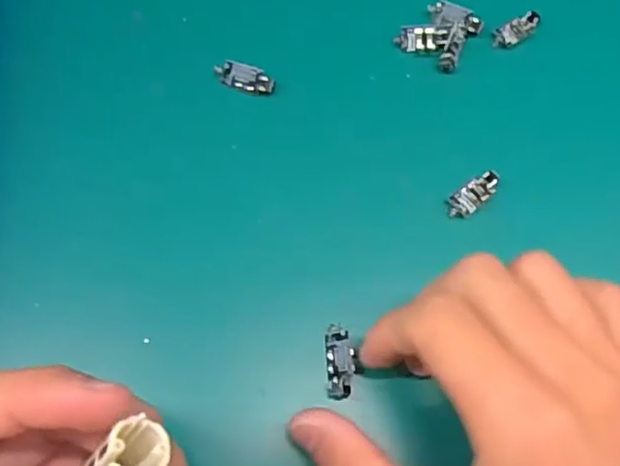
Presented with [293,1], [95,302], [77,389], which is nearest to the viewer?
[77,389]

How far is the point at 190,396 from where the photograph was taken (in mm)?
369

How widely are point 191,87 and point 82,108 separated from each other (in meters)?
0.07

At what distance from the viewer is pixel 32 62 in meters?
0.29

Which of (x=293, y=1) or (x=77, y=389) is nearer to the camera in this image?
(x=77, y=389)

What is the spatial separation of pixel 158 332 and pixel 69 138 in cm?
11.5

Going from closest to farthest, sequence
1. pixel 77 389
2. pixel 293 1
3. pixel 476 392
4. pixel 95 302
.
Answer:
pixel 77 389 < pixel 476 392 < pixel 95 302 < pixel 293 1

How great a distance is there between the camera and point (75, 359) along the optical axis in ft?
1.02

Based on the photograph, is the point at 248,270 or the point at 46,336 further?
the point at 248,270

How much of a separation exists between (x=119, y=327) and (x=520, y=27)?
250 mm

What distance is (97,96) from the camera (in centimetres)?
31.9

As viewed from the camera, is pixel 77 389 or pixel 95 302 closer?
pixel 77 389

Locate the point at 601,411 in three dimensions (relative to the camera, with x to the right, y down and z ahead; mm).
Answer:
(79, 49, 173)

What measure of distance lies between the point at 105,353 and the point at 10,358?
0.06 m

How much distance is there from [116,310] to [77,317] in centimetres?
2.3

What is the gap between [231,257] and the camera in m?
0.38

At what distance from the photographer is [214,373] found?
0.38 meters

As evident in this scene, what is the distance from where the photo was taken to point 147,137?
340 mm

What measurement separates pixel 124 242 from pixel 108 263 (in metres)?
0.01

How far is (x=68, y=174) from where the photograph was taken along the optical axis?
30.6 centimetres

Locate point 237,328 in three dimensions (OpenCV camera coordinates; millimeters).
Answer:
(-44, 58, 386)

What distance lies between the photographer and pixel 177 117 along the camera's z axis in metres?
0.35

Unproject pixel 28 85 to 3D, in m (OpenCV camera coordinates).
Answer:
(-0.129, -0.068, 0.292)
